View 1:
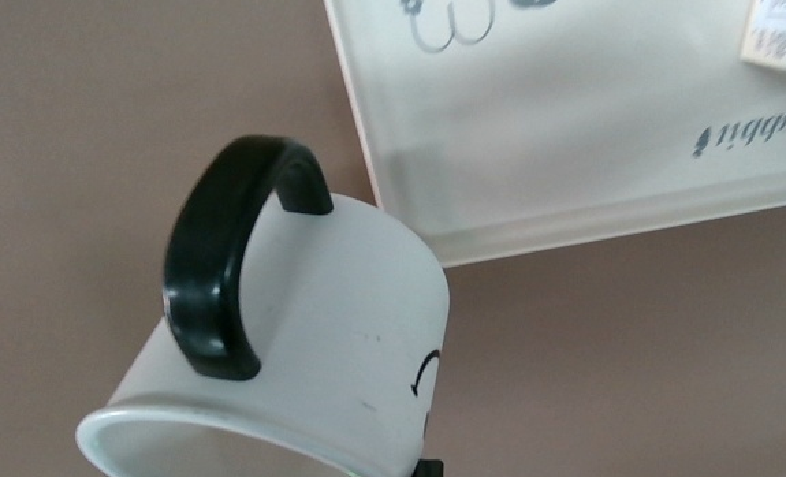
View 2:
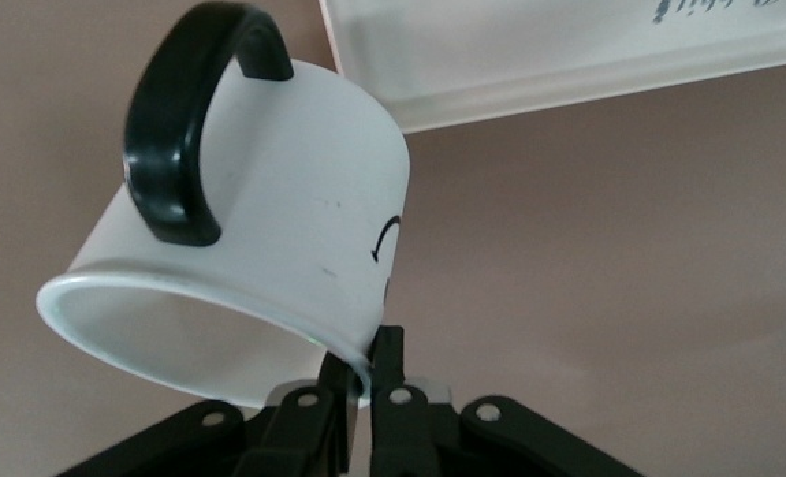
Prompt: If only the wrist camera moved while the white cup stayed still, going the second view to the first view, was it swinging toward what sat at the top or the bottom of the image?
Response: the top

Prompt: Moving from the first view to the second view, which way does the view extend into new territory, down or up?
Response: down

